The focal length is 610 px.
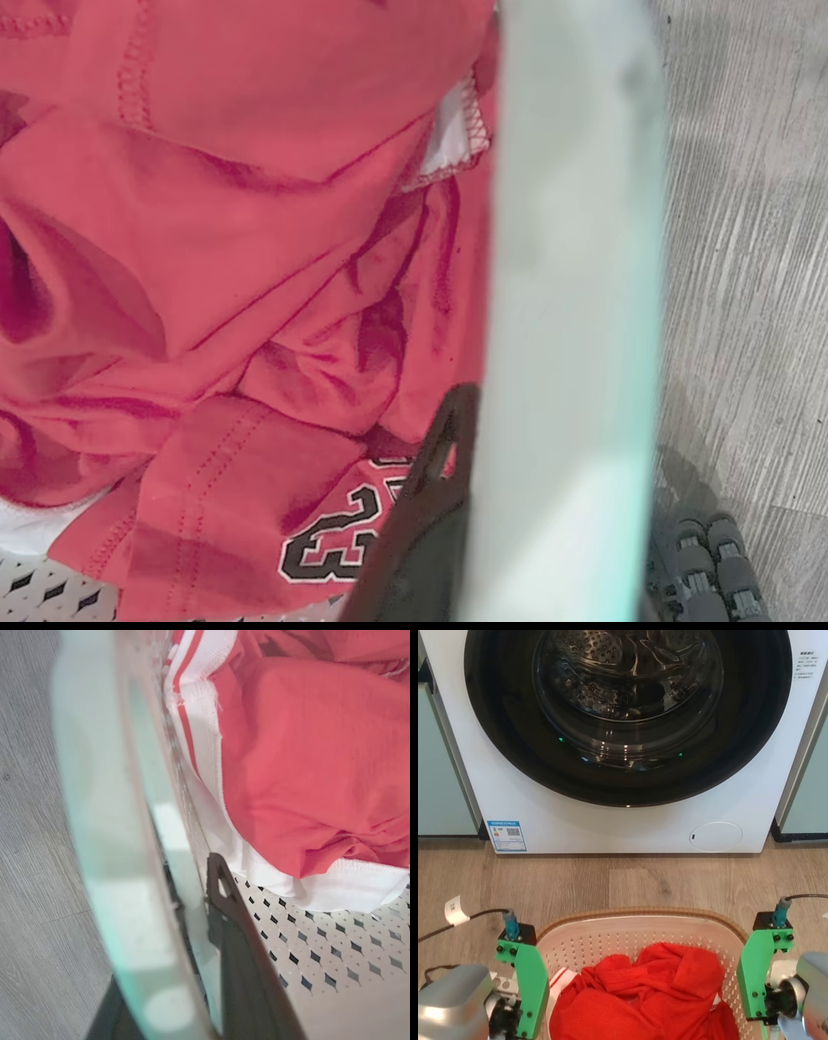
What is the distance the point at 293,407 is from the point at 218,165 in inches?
2.67

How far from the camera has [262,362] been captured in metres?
0.17

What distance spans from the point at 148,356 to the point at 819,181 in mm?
400

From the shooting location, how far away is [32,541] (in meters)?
0.19

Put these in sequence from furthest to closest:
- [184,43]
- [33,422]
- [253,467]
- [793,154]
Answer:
1. [793,154]
2. [33,422]
3. [253,467]
4. [184,43]

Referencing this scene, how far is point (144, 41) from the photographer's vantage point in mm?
111

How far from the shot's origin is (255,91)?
115 millimetres

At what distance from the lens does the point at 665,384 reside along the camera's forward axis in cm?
41.2

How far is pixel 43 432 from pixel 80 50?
0.400ft

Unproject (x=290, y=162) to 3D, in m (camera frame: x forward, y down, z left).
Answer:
(0.126, -0.030, 0.025)

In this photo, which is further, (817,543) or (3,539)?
(817,543)

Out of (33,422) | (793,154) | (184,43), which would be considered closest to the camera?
(184,43)

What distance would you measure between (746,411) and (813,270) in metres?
0.11

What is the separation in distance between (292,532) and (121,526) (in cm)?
5.3

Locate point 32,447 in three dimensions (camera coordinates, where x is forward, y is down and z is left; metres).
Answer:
(0.193, 0.040, 0.112)

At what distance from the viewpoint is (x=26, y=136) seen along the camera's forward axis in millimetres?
136

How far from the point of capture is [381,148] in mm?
127

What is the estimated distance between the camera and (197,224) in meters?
0.14

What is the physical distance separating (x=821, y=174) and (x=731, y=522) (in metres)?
0.25

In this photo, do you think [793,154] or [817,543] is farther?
[817,543]

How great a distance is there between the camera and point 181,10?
0.360 feet

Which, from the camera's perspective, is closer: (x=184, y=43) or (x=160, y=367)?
(x=184, y=43)

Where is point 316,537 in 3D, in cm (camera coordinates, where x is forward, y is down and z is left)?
(16.9, 6.1, 2.6)
